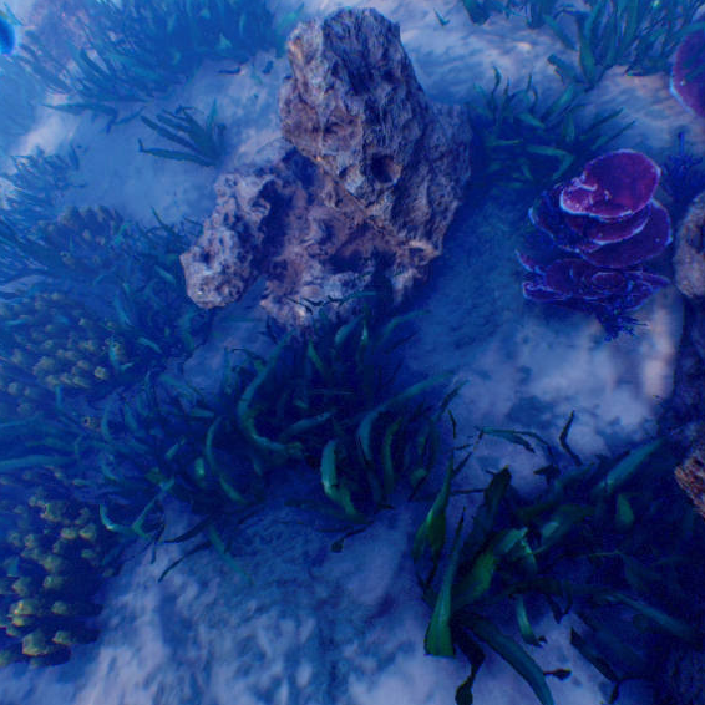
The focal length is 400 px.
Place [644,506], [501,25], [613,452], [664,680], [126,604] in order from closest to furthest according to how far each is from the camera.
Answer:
[664,680]
[644,506]
[613,452]
[126,604]
[501,25]

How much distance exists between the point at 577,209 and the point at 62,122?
376 inches

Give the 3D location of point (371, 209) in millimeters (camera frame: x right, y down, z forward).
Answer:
(204, -1471, 4061)

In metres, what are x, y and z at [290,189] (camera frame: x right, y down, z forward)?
(-0.76, -2.04, 4.96)

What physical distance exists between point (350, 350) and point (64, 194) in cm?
668

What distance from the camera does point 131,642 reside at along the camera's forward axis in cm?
382

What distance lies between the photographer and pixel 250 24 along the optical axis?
685 centimetres

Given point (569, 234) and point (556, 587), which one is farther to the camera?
point (569, 234)

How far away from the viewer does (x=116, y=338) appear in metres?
5.54

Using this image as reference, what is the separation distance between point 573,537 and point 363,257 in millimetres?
3787

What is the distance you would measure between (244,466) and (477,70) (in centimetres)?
589

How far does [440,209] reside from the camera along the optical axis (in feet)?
14.3

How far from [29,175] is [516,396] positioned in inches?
392

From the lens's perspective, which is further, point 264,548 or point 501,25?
point 501,25

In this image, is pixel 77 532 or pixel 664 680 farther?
pixel 77 532

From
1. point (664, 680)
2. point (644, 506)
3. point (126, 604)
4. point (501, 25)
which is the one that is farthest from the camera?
point (501, 25)

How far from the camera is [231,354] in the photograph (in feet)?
18.7

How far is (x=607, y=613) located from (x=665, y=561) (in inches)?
24.0

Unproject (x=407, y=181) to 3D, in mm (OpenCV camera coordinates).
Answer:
(582, -1787, 4094)

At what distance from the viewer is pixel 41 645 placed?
3.79 metres

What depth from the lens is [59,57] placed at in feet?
27.9

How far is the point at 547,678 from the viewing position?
2.75m

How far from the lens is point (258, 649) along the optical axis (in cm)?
309
